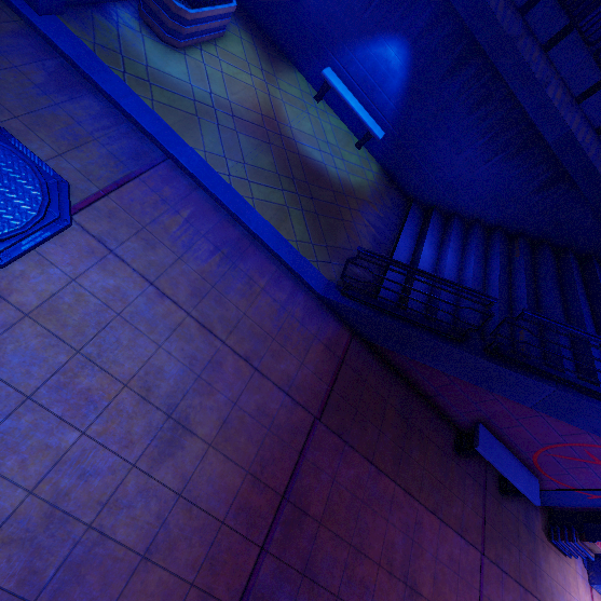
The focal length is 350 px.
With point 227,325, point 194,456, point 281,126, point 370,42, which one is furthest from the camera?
point 370,42

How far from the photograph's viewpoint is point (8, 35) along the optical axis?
5.54 m

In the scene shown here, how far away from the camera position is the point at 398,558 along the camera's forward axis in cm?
583

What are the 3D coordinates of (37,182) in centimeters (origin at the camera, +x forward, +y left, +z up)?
(475, 356, 158)

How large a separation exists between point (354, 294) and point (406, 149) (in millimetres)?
6133

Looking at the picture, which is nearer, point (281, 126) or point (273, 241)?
point (273, 241)

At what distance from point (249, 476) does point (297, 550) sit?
1.29 meters

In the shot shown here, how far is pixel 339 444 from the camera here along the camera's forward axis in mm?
6079

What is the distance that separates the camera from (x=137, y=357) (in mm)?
4674

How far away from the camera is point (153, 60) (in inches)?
280

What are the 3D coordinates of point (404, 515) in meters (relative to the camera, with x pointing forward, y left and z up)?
(6.29, -1.94, -4.04)

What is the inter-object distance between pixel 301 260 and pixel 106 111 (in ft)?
14.0

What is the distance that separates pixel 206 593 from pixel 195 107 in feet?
27.1

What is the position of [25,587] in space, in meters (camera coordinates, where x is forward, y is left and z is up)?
(3.19, 2.64, -2.76)

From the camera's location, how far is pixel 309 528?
16.7 ft

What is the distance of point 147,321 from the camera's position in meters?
4.96

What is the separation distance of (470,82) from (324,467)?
10.1 metres

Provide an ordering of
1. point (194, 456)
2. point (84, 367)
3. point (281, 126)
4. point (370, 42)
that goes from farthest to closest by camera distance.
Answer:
1. point (370, 42)
2. point (281, 126)
3. point (194, 456)
4. point (84, 367)

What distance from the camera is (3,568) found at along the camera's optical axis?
125 inches

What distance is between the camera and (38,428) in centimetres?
375

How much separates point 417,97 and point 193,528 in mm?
11294

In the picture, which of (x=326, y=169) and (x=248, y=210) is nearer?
(x=248, y=210)

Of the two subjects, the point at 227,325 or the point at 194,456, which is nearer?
the point at 194,456
